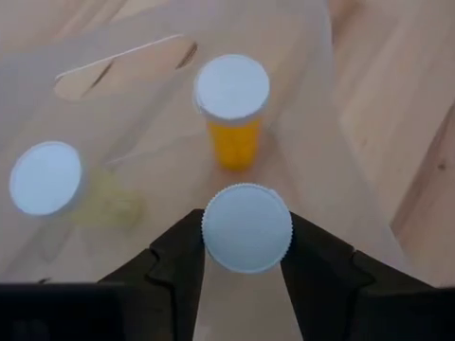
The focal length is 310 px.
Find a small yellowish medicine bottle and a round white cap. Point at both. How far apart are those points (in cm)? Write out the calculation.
Small yellowish medicine bottle: pixel (232, 80), depth ≈ 10.3 cm
Round white cap: pixel (247, 225), depth ≈ 8.7 cm
Difference across the image ≈ 4.6 cm
Depth difference = 10.3 − 8.7 = 1.6 cm
Total distance = √(difference across the image² + depth difference²) = √(4.6² + 1.6²) = 4.9 cm
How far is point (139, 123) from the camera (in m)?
0.174
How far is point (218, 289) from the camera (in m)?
0.147
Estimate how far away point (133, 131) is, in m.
0.173
